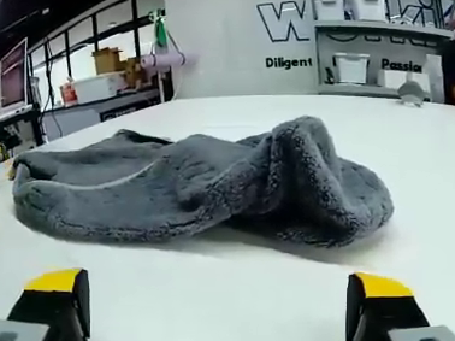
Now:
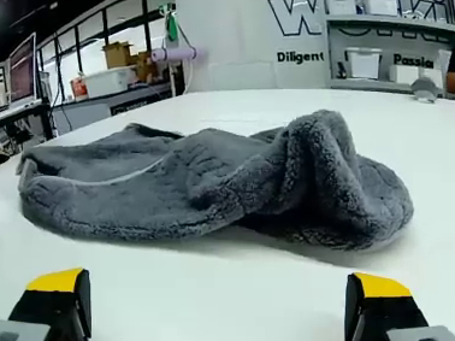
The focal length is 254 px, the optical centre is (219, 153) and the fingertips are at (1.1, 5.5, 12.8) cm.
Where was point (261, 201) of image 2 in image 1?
[246, 202]
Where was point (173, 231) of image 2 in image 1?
[164, 232]
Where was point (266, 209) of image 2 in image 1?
[251, 209]
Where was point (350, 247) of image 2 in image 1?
[332, 244]
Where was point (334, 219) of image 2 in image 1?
[315, 218]
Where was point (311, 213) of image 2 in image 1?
[294, 213]
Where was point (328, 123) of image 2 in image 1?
[308, 128]
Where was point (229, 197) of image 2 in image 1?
[216, 198]
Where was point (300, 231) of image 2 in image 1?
[284, 230]
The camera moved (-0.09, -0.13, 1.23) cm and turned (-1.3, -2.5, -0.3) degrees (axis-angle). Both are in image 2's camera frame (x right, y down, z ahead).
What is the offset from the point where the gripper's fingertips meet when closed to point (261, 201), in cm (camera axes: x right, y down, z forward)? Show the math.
In image 1: (246, 202)
Lens distortion: small
Without the rotation = (246, 202) rotated by (1.3, 2.5, 0.3) degrees = (257, 196)
Parallax in y = 196 - 201 = -5 px, too small to triangulate
Depth by eye ≈ 17.6 cm
Right of the camera = (x - centre x) × depth / focal length = (261 - 219) × 17.6 / 254 = 2.9 cm
Down from the camera = (y - centre y) × depth / focal length = (201 - 153) × 17.6 / 254 = 3.3 cm
From the fingertips = (right, down, depth) - fingertips = (2.9, 3.3, 17.6) - (1.1, 5.5, 12.8) = (1.8, -2.2, 4.8) cm
Is that point where the fingertips would close? no
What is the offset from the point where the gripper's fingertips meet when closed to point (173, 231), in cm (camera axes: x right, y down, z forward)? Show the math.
In image 1: (164, 232)
Lens distortion: small
Without the rotation = (164, 232) rotated by (1.3, 2.5, 0.3) degrees = (175, 225)
Parallax in y = 225 - 231 = -6 px, too small to triangulate
Depth by eye ≈ 19.1 cm
Right of the camera ≈ -3.6 cm
Down from the camera ≈ 6.2 cm
From the fingertips = (right, down, depth) - fingertips = (-3.6, 6.2, 19.1) - (1.1, 5.5, 12.8) = (-4.7, 0.7, 6.3) cm
Is that point where the fingertips would close? no
